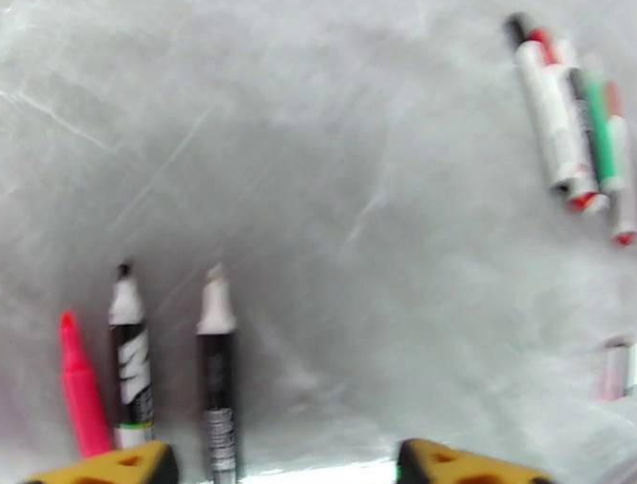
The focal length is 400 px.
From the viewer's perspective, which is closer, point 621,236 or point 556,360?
point 556,360

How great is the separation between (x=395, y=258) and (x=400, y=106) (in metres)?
0.09

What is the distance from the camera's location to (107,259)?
0.16 meters

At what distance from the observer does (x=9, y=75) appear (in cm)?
16.5

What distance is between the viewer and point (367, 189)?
0.19 metres

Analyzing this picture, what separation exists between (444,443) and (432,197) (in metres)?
0.13

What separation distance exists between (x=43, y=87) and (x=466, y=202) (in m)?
0.24

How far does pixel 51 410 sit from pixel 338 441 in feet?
0.45

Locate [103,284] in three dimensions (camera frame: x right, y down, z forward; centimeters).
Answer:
(-9.6, 1.8, 15.9)

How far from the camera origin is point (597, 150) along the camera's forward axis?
243mm

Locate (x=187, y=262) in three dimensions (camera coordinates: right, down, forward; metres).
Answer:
(-0.057, 0.009, 0.170)

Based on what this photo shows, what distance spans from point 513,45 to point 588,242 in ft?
0.51

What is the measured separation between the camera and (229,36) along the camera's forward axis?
197 millimetres

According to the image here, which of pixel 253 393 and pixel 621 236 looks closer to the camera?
pixel 253 393

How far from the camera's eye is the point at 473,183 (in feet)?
0.69

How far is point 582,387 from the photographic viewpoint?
20.4 centimetres

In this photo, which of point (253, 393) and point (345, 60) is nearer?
point (253, 393)

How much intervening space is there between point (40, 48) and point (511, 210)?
299 mm

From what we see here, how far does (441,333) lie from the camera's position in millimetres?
189

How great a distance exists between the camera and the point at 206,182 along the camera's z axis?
0.586 feet

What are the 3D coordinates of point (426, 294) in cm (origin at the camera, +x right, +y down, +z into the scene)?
(5.3, 2.5, 19.1)
